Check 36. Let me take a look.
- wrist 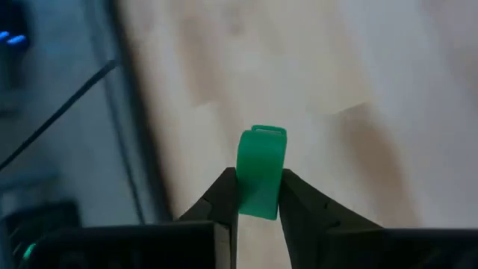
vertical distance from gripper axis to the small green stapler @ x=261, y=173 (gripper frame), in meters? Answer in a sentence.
Moving 0.011 metres up aligns it.

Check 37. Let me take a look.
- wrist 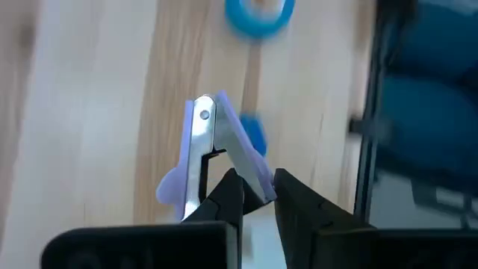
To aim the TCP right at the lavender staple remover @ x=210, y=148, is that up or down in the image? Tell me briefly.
Direction: up.

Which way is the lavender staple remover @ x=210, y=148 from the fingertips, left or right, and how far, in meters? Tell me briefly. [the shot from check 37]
Around 0.024 metres left.

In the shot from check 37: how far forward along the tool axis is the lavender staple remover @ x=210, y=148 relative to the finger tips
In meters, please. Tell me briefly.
Around 0.007 metres forward.

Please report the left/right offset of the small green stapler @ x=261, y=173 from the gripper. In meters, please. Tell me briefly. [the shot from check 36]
Should be 0.002 metres left.

